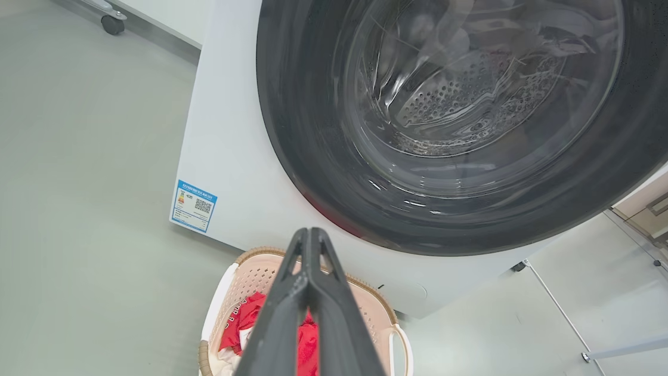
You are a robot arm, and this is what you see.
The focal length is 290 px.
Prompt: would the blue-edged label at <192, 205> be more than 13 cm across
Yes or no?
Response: No.

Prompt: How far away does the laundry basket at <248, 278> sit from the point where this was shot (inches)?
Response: About 19 in from the camera.

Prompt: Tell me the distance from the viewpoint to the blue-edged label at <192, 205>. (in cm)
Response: 53 cm, roughly.

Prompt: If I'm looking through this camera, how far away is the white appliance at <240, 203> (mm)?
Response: Roughly 505 mm from the viewpoint.

